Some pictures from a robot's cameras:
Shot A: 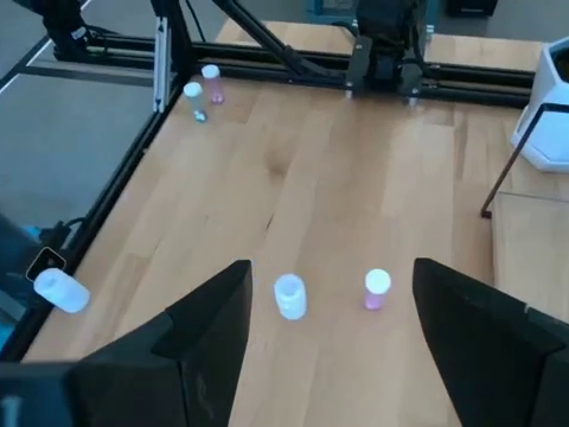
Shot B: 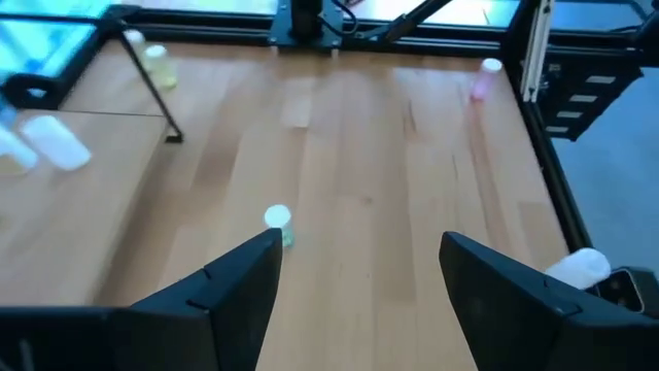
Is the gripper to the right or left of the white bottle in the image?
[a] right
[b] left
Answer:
a
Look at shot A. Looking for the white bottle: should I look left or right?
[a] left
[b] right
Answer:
a
